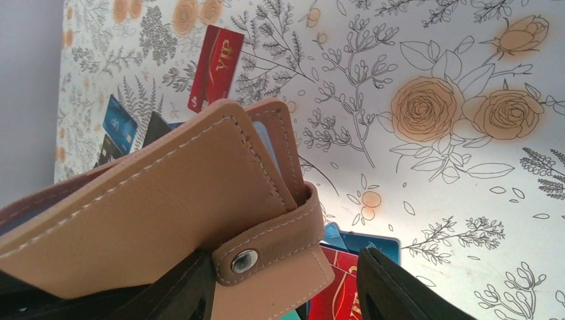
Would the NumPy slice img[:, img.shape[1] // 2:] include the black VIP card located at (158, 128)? No.
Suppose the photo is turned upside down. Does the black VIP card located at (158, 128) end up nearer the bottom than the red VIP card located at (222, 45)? No.
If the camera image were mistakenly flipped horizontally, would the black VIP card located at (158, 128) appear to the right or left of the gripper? Right.
